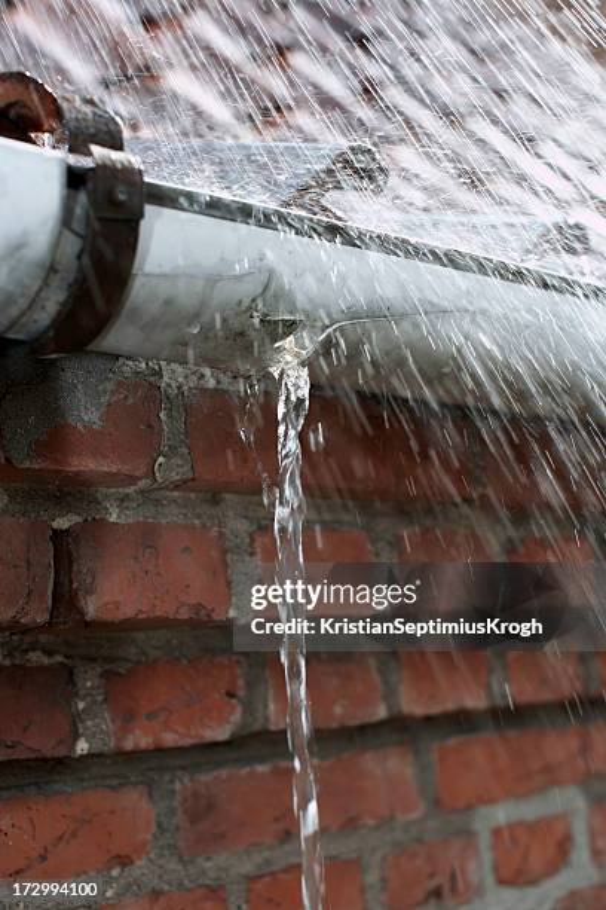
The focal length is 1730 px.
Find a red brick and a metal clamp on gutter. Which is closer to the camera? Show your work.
Red brick: pixel (342, 451), depth ≈ 106.6 cm
Metal clamp on gutter: pixel (101, 253), depth ≈ 81.0 cm
Compare the depths: 81.0 < 106.6
Answer: metal clamp on gutter
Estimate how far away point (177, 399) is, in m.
1.00
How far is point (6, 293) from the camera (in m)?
0.81
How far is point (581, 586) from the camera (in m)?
1.22
